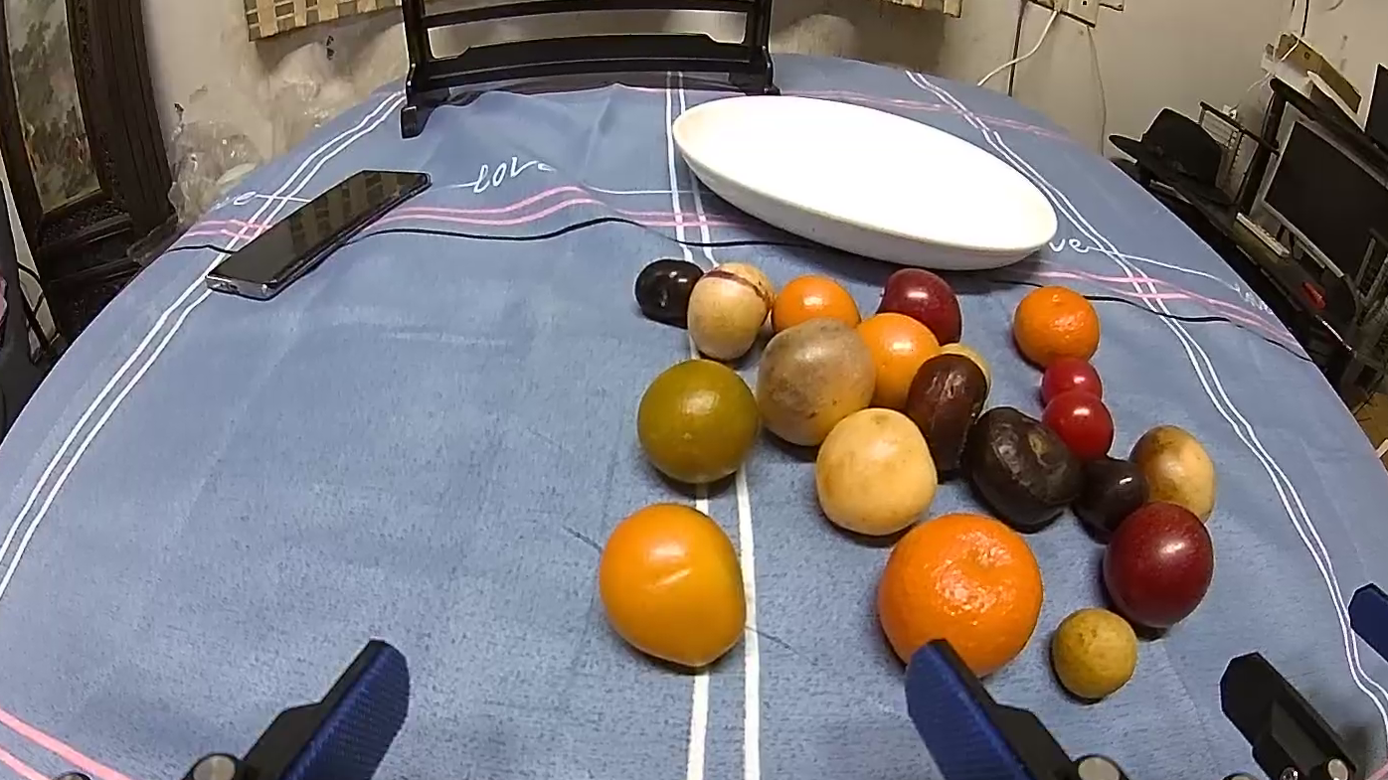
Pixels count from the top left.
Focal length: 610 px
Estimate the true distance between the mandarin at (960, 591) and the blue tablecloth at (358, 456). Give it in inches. ~7.9 in.
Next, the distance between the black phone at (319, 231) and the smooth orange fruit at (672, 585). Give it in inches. ~13.1 in.
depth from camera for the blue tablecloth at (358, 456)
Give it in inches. ~8.1 in.
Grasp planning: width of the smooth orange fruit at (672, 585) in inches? ~1.4 in.
